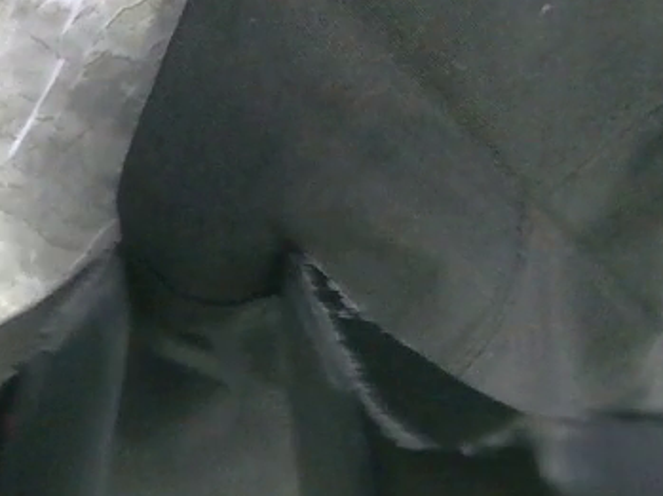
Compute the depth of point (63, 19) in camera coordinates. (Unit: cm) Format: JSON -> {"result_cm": 12.1}
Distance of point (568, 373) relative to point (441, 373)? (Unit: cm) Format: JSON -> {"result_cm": 14.1}
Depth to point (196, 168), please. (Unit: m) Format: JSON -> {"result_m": 0.144}
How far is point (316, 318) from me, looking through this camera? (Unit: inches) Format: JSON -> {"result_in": 4.3}
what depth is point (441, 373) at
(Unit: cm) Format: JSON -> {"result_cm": 9.2}
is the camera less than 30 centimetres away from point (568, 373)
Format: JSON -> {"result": true}
